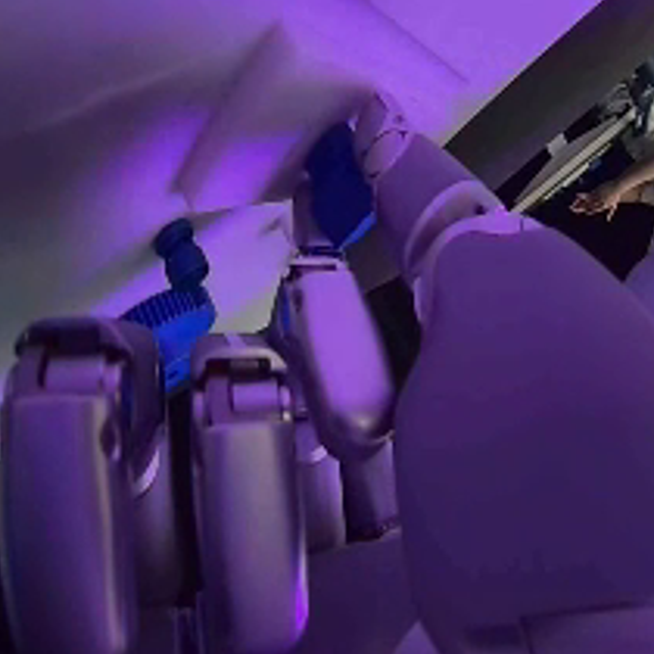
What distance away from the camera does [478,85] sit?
165 millimetres

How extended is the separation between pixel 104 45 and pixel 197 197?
0.049 metres

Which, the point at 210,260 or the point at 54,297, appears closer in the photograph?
the point at 54,297

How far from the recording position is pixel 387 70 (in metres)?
0.118

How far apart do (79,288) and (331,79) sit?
0.299 ft

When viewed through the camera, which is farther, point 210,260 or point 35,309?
point 210,260

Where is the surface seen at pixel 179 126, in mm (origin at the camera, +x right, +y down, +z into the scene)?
(-37, -38, 94)

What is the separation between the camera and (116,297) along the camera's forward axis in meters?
0.143

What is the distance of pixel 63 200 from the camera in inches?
3.51

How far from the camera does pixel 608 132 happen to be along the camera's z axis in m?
1.151

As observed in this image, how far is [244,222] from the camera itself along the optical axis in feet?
0.528

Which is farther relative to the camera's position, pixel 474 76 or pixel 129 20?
pixel 474 76

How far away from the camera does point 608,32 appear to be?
0.703ft

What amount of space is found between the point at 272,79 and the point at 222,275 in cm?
11.3

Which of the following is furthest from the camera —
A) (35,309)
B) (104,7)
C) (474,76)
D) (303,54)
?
(474,76)

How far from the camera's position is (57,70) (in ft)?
0.203

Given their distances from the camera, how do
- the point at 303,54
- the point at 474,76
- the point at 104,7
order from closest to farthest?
the point at 104,7 → the point at 303,54 → the point at 474,76

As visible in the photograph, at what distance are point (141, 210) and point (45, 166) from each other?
0.120 ft

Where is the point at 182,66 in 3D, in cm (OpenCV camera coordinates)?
(-3.2, -4.3, 8.0)

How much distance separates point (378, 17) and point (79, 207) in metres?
0.085

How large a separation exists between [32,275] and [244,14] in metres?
0.078

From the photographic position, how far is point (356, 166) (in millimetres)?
117

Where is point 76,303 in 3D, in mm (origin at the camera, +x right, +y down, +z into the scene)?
(-83, -5, 128)
